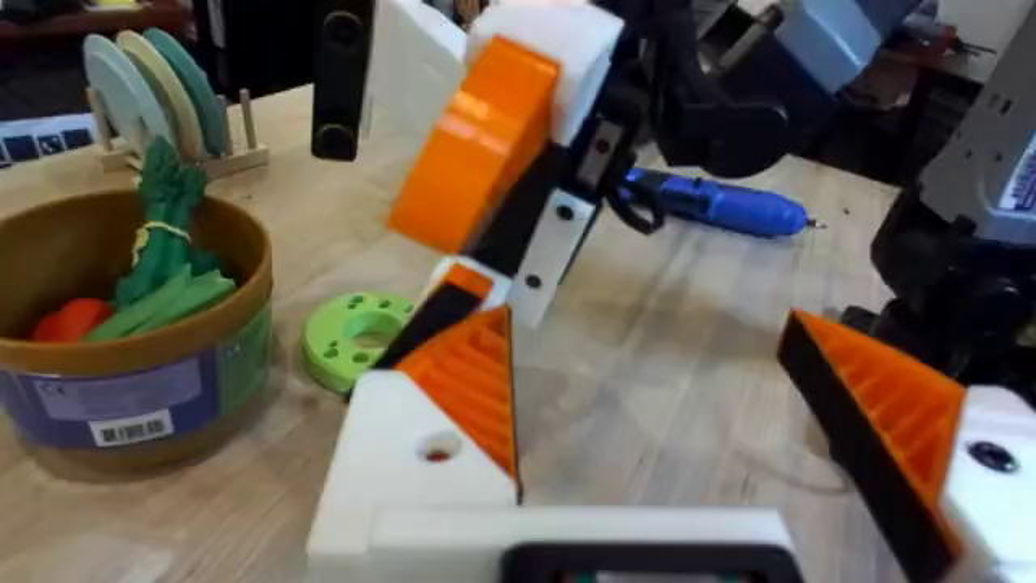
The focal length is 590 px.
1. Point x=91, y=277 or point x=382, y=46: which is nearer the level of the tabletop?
Point x=91, y=277.
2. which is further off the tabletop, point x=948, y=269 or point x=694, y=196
Point x=948, y=269.
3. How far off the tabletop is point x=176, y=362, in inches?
3.1 inches.
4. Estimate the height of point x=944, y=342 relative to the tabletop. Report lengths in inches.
3.7 inches.
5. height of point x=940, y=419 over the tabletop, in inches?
8.6 inches.
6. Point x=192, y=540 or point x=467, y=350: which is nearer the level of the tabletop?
Point x=192, y=540.
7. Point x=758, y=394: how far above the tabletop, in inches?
0.0 inches.
